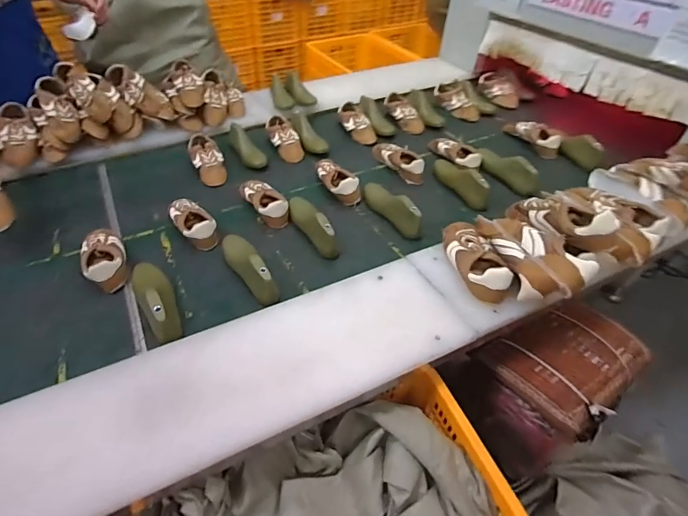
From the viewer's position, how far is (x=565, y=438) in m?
0.902

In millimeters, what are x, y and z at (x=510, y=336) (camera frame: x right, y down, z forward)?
(397, 187, 1025)

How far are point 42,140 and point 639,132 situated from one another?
1.899m

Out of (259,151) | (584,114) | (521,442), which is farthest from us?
(584,114)

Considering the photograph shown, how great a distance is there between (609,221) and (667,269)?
1.508 m

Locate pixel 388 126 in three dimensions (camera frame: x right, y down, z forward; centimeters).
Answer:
(15.6, -48.4, 148.7)

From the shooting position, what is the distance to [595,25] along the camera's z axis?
137.9cm

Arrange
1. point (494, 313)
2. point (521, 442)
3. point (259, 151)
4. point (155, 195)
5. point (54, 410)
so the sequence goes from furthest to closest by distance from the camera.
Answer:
point (259, 151) > point (155, 195) > point (521, 442) > point (494, 313) > point (54, 410)

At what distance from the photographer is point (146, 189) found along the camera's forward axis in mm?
1165

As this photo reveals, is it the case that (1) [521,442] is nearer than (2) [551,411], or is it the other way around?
(2) [551,411]

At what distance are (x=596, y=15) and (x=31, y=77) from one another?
6.025 ft

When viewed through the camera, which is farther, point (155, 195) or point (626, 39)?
point (626, 39)

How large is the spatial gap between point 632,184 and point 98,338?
1331 millimetres

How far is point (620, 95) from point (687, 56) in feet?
0.656

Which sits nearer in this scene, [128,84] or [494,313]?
[494,313]

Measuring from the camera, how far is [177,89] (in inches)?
52.86

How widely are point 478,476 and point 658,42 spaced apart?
1.305m

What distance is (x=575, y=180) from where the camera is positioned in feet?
4.590

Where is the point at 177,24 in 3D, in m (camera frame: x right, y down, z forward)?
(-0.626, -0.875, 1.434)

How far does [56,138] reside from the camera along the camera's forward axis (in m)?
1.168

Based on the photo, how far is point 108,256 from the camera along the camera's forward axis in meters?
0.903

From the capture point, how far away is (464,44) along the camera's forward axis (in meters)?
1.831

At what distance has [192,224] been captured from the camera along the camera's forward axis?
100.6cm
